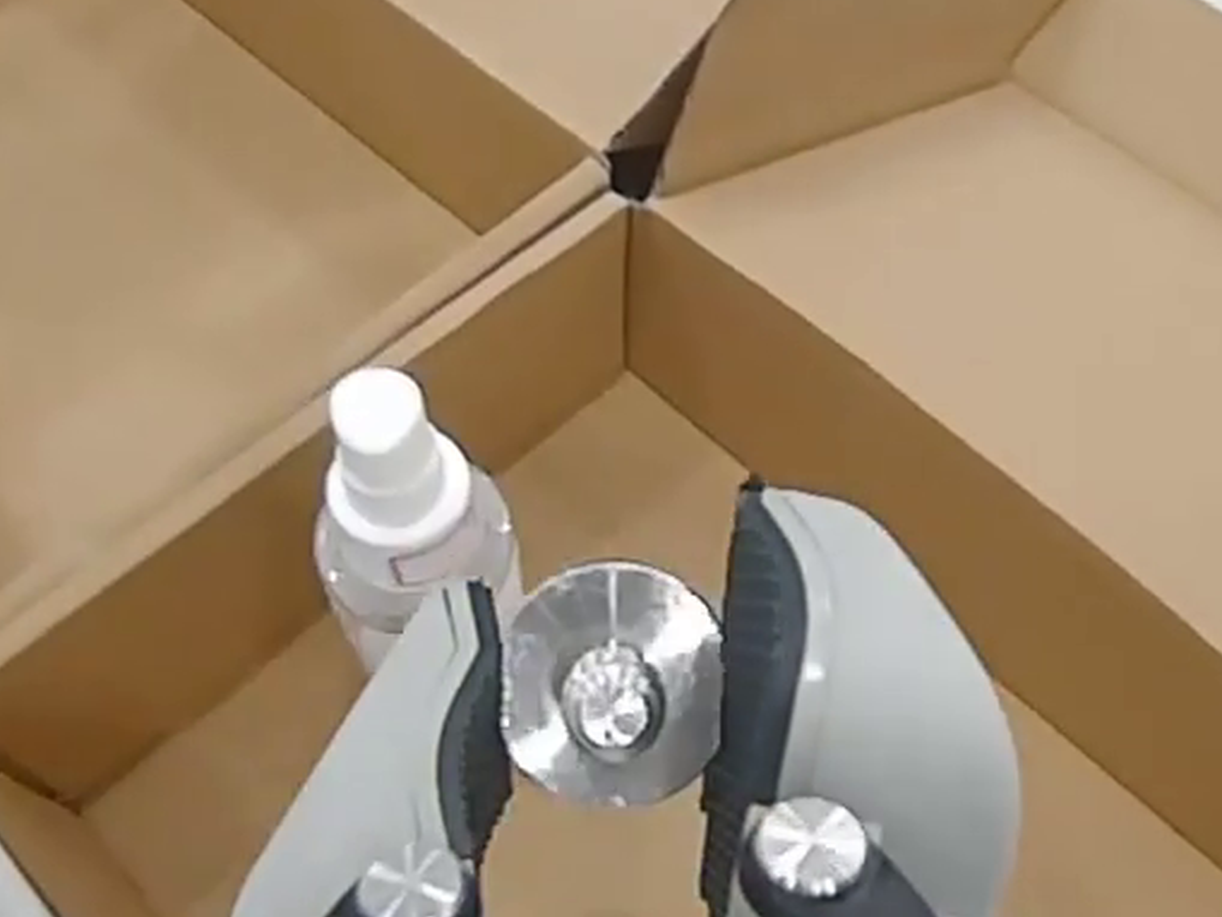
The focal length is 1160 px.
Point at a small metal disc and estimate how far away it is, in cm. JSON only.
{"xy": [608, 716], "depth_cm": 12.6}
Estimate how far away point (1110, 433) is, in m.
0.290
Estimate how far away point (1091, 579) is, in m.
0.269
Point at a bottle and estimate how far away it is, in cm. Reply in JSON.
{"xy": [404, 526], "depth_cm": 20.7}
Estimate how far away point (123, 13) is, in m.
0.431
